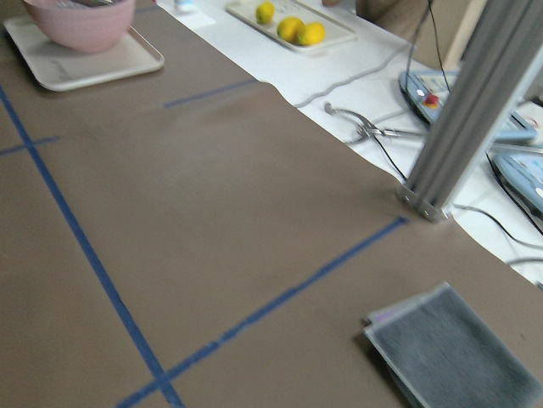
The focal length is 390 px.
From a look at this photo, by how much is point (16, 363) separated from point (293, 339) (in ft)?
0.822

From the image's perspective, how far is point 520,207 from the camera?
0.712 metres

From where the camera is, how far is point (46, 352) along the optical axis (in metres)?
0.354

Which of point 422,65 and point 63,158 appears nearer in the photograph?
point 63,158

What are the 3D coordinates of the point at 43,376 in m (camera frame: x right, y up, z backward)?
(-0.199, -0.150, -0.339)

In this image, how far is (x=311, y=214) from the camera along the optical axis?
509 millimetres

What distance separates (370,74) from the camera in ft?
3.386

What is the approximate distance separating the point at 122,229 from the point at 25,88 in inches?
14.55

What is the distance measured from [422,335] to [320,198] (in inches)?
8.45

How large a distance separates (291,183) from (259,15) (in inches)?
32.19

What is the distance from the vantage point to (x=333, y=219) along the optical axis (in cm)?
50.6

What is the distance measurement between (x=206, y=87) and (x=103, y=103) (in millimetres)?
176

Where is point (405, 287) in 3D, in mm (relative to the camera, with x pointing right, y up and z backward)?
(150, -96, -443)

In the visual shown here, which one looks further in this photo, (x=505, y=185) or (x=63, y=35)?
(x=505, y=185)

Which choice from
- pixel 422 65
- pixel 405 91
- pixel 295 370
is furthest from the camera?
pixel 422 65

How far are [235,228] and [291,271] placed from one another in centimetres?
8.9

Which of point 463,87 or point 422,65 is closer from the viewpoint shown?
point 463,87

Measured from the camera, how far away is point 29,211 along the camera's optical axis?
1.528ft

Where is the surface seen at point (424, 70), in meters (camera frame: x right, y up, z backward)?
(0.424, 0.369, -1.093)

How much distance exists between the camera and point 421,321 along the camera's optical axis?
15.84 inches

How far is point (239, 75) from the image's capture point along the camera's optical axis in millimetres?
748

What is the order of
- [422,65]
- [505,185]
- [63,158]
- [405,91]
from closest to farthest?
[63,158]
[505,185]
[405,91]
[422,65]

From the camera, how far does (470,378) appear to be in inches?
14.32
